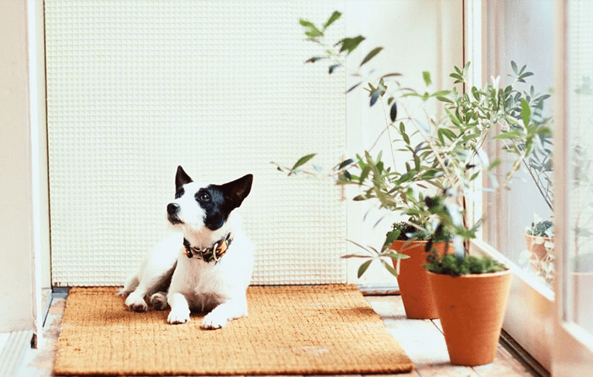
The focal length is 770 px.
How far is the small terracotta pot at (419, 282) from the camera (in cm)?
263.7
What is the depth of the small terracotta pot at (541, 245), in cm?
240.0
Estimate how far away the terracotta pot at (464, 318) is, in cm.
210.0
